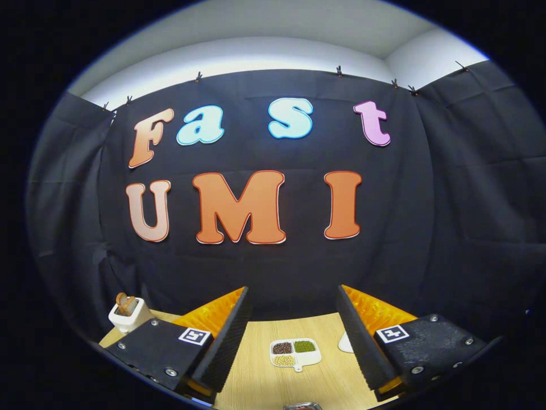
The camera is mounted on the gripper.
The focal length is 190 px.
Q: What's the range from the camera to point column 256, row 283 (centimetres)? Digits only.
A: 67.2
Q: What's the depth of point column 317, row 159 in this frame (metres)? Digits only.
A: 0.641
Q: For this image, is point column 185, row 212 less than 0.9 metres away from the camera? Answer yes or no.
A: yes
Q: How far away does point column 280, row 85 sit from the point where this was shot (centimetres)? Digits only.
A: 62.8
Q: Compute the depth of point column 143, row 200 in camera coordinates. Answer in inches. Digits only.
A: 26.4
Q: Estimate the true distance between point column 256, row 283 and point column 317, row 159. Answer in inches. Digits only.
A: 23.0
